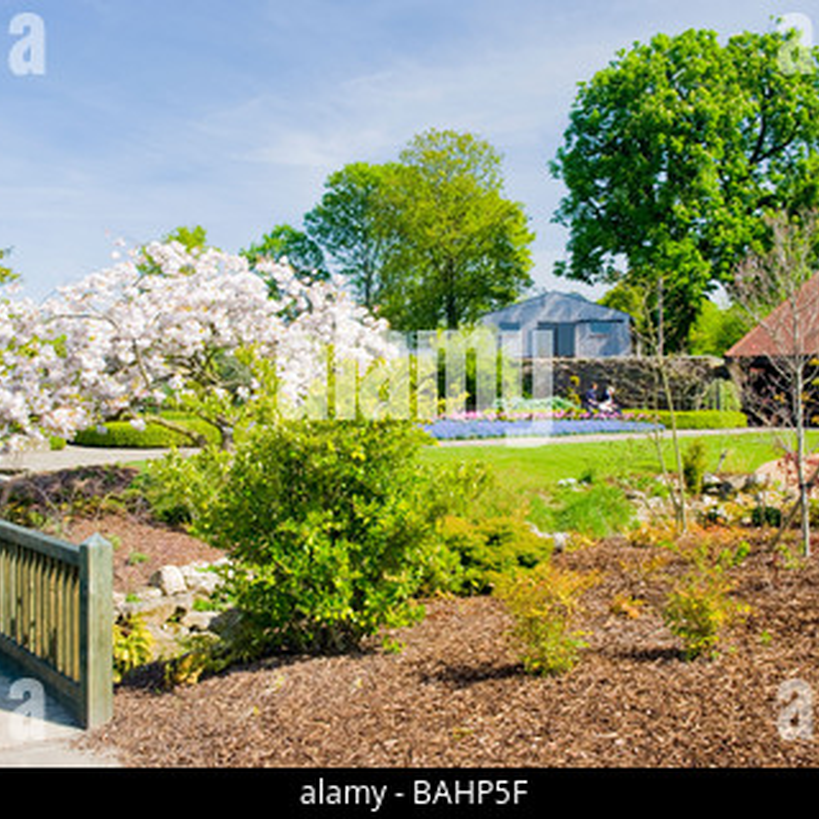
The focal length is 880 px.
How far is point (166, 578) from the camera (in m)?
8.145
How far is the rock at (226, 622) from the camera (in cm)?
593.8
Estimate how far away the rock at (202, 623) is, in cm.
710.9
